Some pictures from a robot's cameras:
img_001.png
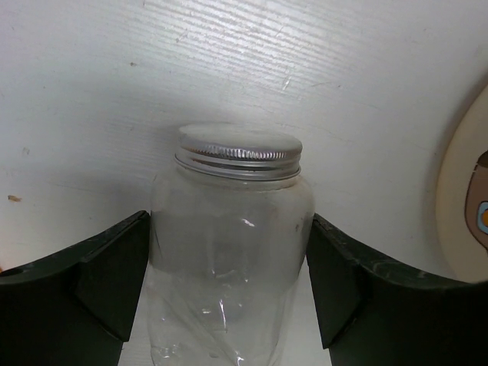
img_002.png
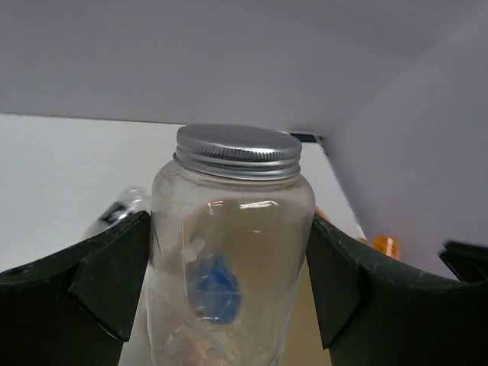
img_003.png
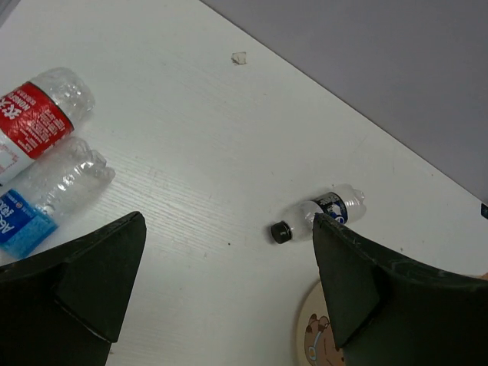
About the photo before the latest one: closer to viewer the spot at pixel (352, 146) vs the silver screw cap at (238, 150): silver screw cap at (238, 150)
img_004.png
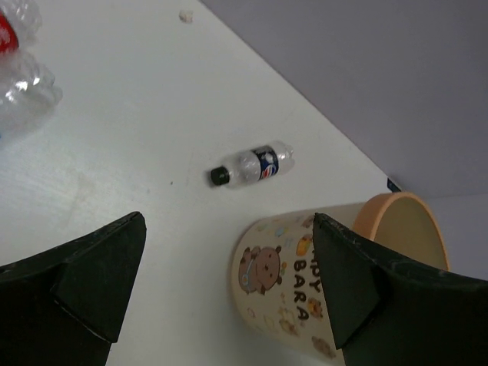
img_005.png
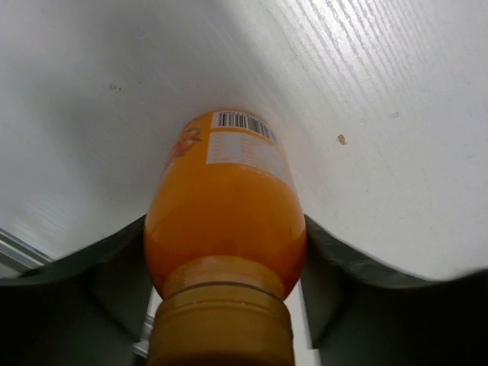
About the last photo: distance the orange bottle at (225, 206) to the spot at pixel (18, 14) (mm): 127
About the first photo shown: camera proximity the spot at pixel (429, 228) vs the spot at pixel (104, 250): spot at pixel (104, 250)
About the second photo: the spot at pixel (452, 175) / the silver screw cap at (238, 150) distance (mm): 752
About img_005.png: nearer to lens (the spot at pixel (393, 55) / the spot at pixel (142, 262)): spot at pixel (142, 262)
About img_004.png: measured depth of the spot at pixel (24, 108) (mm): 329
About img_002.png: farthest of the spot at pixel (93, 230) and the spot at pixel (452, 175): spot at pixel (452, 175)
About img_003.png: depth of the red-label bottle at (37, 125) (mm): 283
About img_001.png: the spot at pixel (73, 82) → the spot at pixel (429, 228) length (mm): 236
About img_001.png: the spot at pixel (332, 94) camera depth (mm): 170
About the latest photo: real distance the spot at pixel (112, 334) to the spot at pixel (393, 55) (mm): 162
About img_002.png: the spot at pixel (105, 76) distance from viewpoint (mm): 510
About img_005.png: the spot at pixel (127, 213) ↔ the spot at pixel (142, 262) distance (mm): 88
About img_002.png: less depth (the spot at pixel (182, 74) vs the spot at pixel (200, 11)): spot at pixel (200, 11)
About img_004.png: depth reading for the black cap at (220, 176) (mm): 472
